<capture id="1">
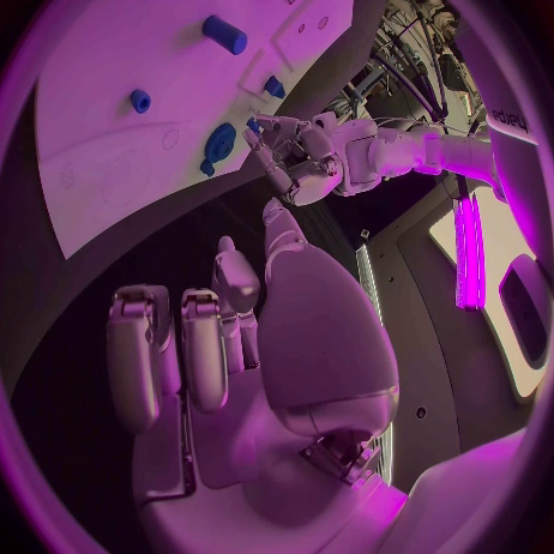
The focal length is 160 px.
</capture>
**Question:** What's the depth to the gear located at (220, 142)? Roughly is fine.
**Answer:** approx. 0.21 m

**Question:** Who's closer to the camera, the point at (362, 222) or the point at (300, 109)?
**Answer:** the point at (300, 109)

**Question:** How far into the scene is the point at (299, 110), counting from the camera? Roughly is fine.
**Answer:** approx. 0.39 m

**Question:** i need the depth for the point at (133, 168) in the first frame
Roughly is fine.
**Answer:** approx. 0.12 m

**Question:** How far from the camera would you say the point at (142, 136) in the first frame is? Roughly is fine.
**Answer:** approx. 0.10 m

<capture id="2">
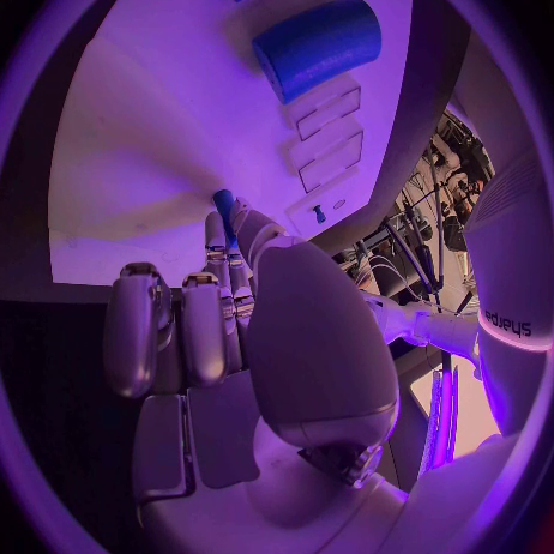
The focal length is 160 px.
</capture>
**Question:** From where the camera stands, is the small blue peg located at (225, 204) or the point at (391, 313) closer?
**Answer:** the small blue peg located at (225, 204)

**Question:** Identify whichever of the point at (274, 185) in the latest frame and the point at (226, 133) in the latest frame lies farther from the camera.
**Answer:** the point at (274, 185) in the latest frame

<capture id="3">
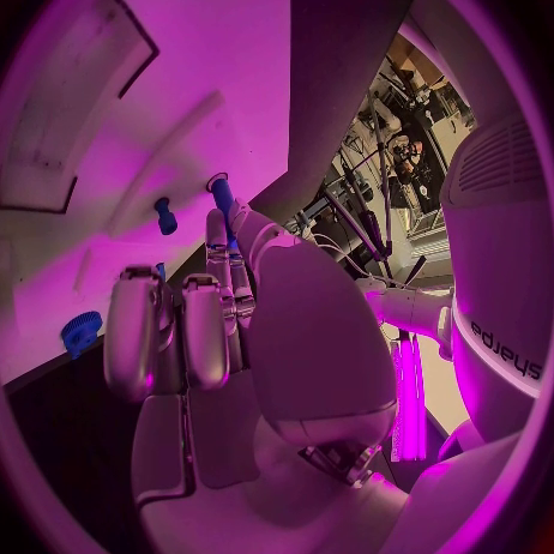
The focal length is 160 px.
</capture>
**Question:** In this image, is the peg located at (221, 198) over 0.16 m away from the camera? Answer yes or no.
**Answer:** no

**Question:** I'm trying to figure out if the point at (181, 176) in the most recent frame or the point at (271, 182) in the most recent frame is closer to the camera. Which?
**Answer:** the point at (181, 176) in the most recent frame

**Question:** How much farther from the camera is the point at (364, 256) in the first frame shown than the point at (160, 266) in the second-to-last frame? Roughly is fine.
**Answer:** 2.82 m

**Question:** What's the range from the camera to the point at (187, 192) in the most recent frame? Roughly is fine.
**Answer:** approx. 0.11 m

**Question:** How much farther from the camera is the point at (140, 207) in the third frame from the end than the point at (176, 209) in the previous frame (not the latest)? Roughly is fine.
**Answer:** 0.04 m

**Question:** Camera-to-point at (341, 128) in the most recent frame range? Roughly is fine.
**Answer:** approx. 0.20 m

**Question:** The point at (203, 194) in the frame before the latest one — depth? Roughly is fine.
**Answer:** approx. 0.13 m

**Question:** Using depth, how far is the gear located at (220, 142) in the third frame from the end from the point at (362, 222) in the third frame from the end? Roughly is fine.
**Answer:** approx. 3.33 m

